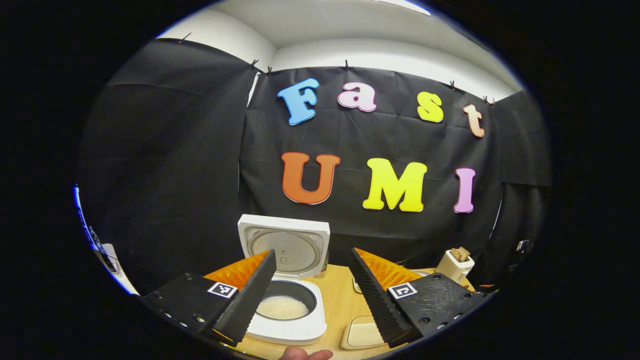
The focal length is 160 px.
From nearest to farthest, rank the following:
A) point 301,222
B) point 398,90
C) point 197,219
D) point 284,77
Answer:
point 301,222 < point 197,219 < point 398,90 < point 284,77

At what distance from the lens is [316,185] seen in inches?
32.60

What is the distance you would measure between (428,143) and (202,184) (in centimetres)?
117.5

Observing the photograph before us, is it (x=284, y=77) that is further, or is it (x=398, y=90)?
(x=284, y=77)

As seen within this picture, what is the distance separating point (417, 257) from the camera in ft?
2.266

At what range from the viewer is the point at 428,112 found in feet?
2.175

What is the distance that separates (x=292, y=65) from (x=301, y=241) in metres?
1.210

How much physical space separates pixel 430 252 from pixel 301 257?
2.543ft

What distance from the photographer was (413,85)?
2.151 feet

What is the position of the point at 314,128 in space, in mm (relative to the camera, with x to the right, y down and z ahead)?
(-24, -331, 824)

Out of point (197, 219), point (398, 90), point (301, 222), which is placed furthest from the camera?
point (398, 90)

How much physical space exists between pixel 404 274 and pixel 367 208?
0.719 m

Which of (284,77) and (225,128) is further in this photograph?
(284,77)

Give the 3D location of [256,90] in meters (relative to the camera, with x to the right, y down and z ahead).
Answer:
(-0.411, -0.693, 0.836)

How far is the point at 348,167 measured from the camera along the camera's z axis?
79.9cm

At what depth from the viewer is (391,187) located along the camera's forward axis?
75.2 centimetres

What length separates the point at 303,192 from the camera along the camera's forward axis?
0.835 metres

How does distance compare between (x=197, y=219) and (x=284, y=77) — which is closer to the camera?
(x=197, y=219)

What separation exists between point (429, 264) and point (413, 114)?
0.987 meters

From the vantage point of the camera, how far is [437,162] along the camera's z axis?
2.232ft

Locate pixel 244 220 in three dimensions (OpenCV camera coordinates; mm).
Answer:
(-173, 102, 334)

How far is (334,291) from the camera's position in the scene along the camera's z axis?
48.4 cm

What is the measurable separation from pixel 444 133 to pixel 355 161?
1.864ft
